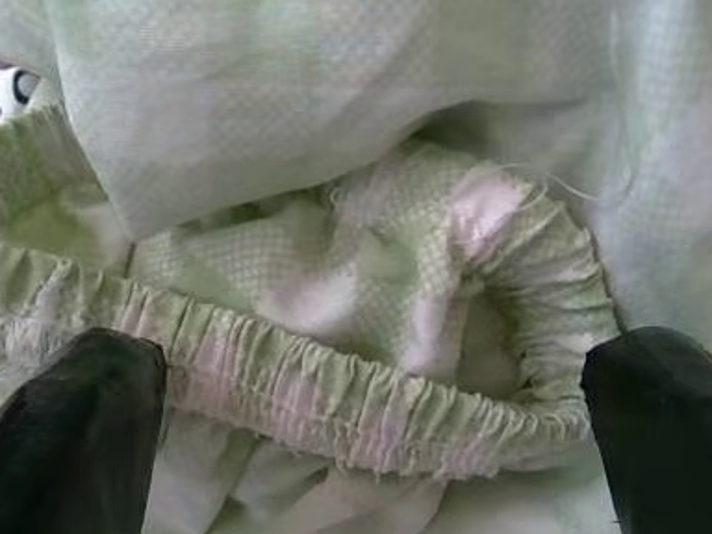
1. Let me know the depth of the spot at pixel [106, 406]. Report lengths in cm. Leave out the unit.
7.9
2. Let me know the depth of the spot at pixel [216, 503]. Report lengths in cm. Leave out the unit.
10.8
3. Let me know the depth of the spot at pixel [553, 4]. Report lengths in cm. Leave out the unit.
8.8
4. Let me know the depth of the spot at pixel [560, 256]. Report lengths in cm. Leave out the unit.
10.6
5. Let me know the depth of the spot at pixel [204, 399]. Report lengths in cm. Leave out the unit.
10.2
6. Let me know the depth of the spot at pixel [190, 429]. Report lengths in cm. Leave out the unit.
10.6
